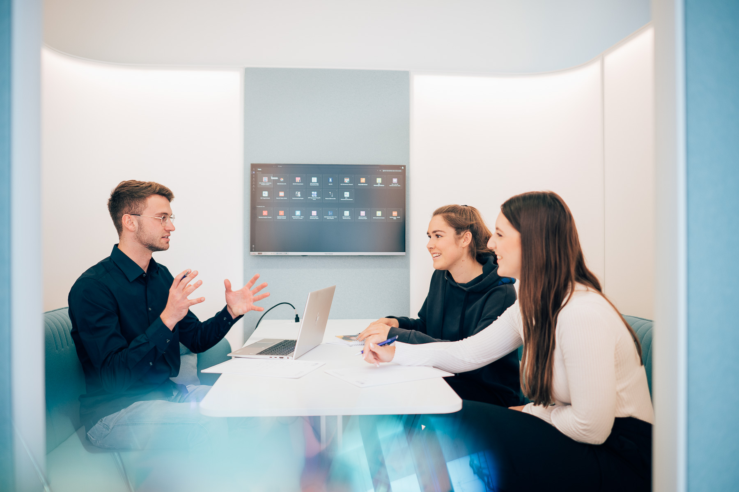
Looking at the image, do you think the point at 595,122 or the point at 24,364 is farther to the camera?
the point at 595,122

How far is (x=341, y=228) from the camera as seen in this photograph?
279 centimetres

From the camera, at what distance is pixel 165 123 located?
2.75 metres

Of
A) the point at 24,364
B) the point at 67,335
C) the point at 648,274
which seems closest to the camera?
the point at 24,364

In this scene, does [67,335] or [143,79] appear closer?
[67,335]

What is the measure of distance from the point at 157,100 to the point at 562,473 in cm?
311

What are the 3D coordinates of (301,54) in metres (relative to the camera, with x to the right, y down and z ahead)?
(-0.51, -1.43, 2.89)

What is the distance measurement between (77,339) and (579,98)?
11.0 ft

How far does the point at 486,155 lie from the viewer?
9.59ft

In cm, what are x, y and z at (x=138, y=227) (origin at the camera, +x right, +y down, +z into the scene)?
(-105, -9, 176)

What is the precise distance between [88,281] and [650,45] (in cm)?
323

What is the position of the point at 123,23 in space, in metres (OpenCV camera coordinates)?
(-1.77, -1.60, 2.78)

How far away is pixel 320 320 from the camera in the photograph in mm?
1709

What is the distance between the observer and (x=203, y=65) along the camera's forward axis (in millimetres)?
2738

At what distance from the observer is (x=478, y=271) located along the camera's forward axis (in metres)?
2.10

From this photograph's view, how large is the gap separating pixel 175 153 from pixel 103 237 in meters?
0.76

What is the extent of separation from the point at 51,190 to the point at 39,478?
2.56m

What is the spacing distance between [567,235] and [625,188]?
69.1 inches

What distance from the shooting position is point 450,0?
289 centimetres

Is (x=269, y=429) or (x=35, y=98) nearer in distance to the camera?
(x=35, y=98)

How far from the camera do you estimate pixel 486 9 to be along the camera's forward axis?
2.92m

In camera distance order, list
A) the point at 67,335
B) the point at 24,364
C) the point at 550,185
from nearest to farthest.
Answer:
the point at 24,364 < the point at 67,335 < the point at 550,185

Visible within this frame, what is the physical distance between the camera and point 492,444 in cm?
113
